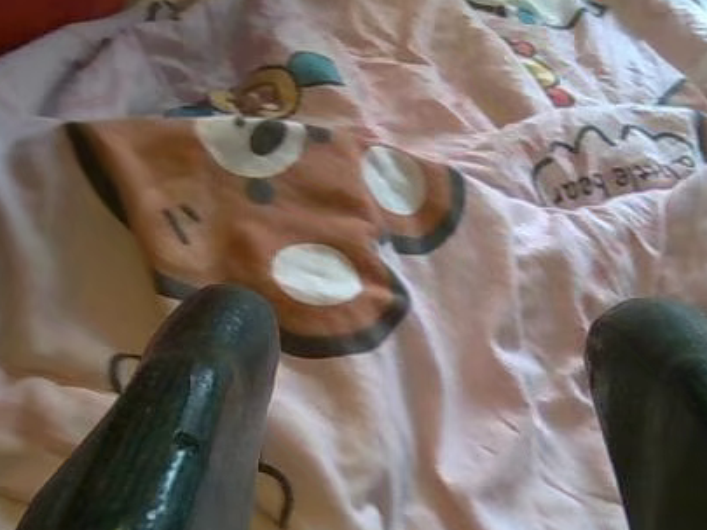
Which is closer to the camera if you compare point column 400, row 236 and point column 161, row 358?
point column 161, row 358
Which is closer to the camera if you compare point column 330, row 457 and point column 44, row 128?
point column 330, row 457
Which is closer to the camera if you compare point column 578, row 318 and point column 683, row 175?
point column 578, row 318
